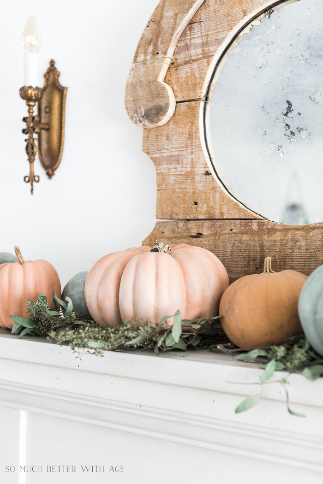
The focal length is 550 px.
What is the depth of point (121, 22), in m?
1.14
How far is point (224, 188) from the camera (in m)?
0.99
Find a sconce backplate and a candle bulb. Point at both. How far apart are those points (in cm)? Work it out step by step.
Sconce backplate: pixel (52, 119), depth: about 121.5 cm
Candle bulb: pixel (31, 51), depth: about 116.6 cm
Offset across the image: about 13.8 cm
Depth offset = 121.5 - 116.6 = 4.9 cm
Distance = sqrt(offset across the image^2 + depth offset^2) = sqrt(13.8^2 + 4.9^2) = 14.6 cm
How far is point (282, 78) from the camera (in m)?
0.95
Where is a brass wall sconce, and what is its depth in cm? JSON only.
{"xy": [46, 108], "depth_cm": 122.2}
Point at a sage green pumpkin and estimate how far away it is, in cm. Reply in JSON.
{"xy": [77, 293], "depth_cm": 95.8}
